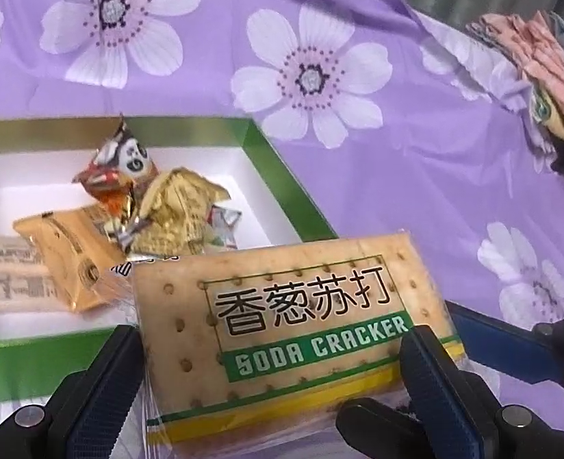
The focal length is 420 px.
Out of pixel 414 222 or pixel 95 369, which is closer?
pixel 95 369

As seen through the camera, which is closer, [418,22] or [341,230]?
[341,230]

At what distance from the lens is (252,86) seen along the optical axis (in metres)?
0.56

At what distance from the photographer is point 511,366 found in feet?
0.44

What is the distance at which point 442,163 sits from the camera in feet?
1.99

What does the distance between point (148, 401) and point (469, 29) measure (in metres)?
0.95

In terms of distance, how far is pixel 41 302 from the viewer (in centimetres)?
24.6

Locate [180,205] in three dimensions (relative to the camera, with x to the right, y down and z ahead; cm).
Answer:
(-5.7, -1.3, 23.0)

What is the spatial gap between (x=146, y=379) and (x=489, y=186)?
664 millimetres

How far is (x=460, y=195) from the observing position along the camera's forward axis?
1.849 ft

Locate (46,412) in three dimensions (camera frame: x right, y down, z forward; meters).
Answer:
(-0.049, 0.038, 0.072)

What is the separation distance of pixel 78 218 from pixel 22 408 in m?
0.22

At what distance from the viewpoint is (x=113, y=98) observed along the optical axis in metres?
0.47

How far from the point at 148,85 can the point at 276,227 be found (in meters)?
0.31

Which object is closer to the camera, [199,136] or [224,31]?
[199,136]

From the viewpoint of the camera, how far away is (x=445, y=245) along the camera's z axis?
1.503ft

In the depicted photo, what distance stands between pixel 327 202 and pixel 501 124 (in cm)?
41.3

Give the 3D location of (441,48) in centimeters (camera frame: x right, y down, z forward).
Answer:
(25.6, -28.6, 59.4)

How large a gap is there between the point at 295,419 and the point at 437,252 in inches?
14.88

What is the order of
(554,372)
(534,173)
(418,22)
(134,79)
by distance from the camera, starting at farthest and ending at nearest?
(534,173) → (418,22) → (134,79) → (554,372)

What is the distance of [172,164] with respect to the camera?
38.3cm

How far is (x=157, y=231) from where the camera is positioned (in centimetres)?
23.1

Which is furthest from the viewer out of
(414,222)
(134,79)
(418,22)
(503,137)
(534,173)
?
(534,173)
